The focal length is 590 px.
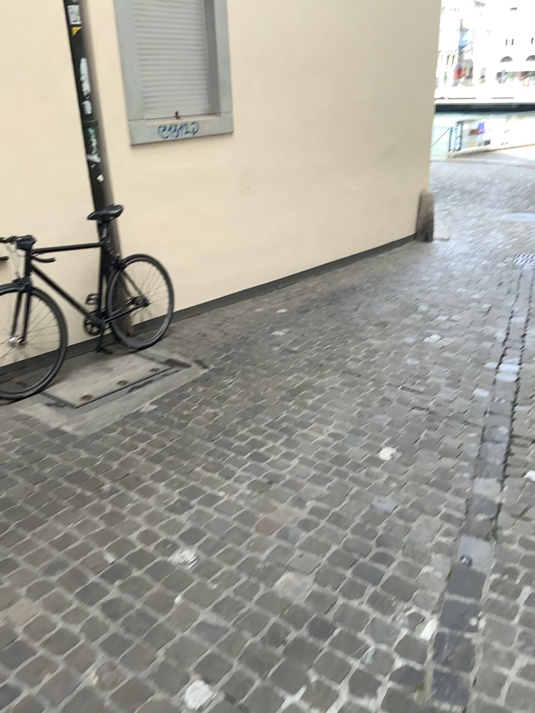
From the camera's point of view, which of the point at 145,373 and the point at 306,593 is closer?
the point at 306,593

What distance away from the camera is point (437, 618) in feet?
6.30

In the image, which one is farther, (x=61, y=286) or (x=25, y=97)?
(x=61, y=286)

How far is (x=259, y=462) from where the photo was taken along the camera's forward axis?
2832 millimetres

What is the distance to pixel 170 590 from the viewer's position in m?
2.02

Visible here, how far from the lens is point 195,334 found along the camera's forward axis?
461 cm

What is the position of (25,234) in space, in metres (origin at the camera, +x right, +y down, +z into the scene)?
(-1.48, -0.70, 3.62)

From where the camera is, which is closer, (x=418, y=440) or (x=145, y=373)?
(x=418, y=440)

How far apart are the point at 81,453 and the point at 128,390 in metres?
0.81

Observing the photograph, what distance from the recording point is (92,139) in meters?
3.88

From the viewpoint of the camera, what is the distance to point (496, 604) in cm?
198

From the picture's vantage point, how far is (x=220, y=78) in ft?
15.5

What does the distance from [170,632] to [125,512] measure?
0.69 metres

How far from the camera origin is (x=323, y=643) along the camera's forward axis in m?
1.82

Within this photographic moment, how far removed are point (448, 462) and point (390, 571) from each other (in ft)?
2.87

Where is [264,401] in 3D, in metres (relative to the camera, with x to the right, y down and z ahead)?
(-0.01, 0.31, 3.50)

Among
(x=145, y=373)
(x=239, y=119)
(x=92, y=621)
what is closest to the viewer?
(x=92, y=621)

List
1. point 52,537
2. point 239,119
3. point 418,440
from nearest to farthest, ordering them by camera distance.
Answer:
point 52,537 < point 418,440 < point 239,119

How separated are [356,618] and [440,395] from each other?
1949 millimetres

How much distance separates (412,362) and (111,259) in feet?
7.15

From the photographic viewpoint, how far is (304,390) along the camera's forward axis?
3652mm

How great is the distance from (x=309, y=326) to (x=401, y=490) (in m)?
2.33

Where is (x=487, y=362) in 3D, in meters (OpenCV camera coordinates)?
(1.55, 0.09, 4.16)
